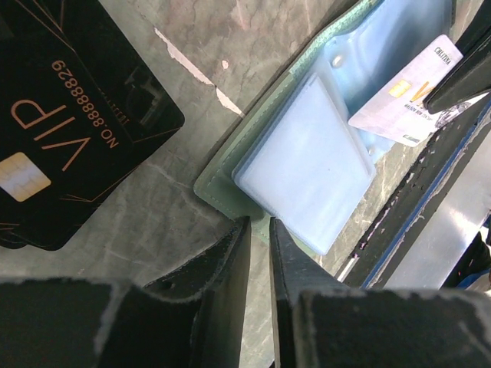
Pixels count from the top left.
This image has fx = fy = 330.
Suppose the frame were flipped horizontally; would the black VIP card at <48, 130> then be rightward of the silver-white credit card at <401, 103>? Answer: Yes
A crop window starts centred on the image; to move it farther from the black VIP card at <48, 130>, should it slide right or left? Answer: Right
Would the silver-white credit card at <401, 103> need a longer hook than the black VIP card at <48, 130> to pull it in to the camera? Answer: Yes
